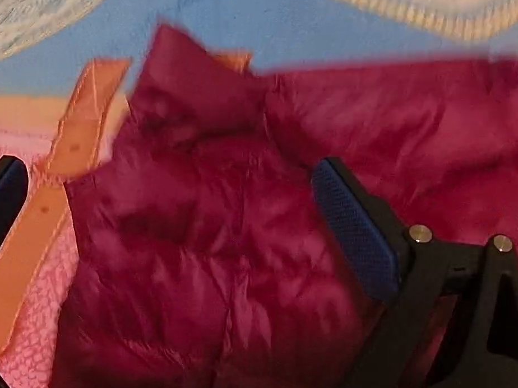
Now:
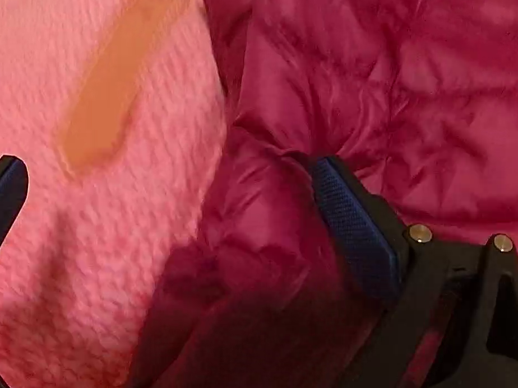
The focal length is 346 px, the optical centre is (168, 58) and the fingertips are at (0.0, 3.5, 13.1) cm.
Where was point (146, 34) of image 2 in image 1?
[42, 232]
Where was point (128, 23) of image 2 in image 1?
[28, 217]
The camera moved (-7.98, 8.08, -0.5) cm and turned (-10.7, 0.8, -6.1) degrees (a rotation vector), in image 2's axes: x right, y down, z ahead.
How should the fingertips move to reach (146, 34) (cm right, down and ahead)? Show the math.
Match in image 1: (42, 232)
Lens distortion: too large to triangulate
Estimated depth ~ 20.5 cm
Right of the camera = (x - centre x) * depth / focal length = (146 - 168) * 20.5 / 346 = -1.3 cm
Down from the camera = (y - centre y) * depth / focal length = (34 - 58) * 20.5 / 346 = -1.4 cm
From the fingertips = (right, down, depth) - fingertips = (-1.3, -1.4, 20.5) - (0.0, 3.5, 13.1) = (-1.3, -4.9, 7.4) cm
If I closed now, would that point be between the fingertips? no
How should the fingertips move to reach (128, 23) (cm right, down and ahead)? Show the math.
Match in image 1: (28, 217)
Lens distortion: too large to triangulate
Estimated depth ~ 21.6 cm
Right of the camera = (x - centre x) * depth / focal length = (128 - 168) * 21.6 / 346 = -2.5 cm
Down from the camera = (y - centre y) * depth / focal length = (23 - 58) * 21.6 / 346 = -2.2 cm
From the fingertips = (right, down, depth) - fingertips = (-2.5, -2.2, 21.6) - (0.0, 3.5, 13.1) = (-2.5, -5.7, 8.5) cm
If I closed now, would that point be between the fingertips? no
